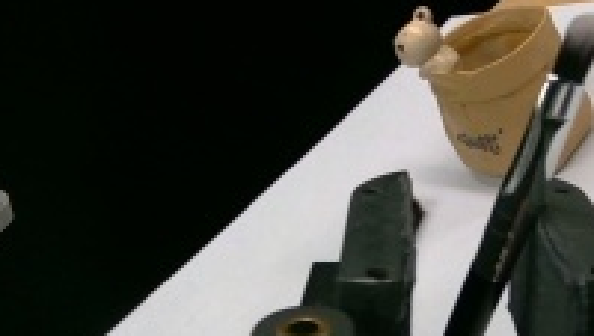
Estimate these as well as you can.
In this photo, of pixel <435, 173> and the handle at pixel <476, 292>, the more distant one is pixel <435, 173>.
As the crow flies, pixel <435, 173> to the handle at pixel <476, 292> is 33 cm.
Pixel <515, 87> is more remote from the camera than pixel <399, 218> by 22 cm.
